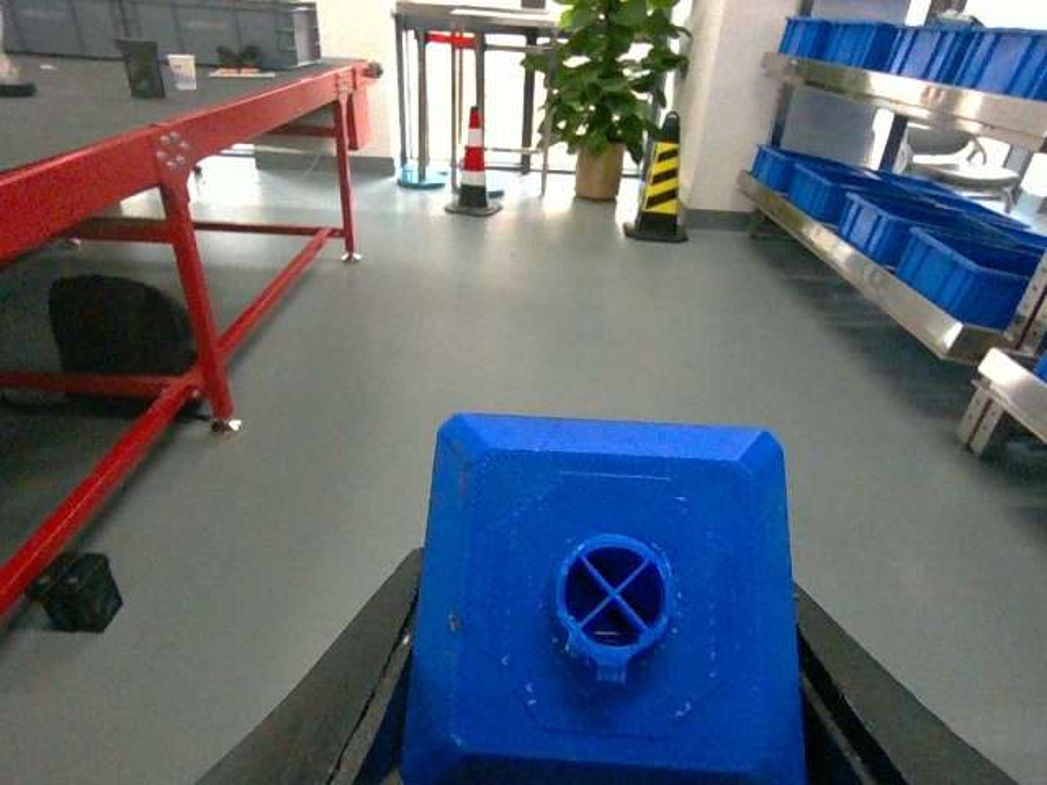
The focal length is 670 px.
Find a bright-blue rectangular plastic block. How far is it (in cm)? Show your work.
Position in the image: (606, 628)
Opposite edges: (419, 599), (792, 599)
Span in the image = 792 − 419 = 373 px
Real span ≈ 4.1 cm
Distance = focal length × real span ÷ span in the image = 670 × 4.1 ÷ 373 = 7.4 cm
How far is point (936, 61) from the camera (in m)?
2.066
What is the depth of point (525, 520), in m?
0.072
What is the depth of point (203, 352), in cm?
173.8
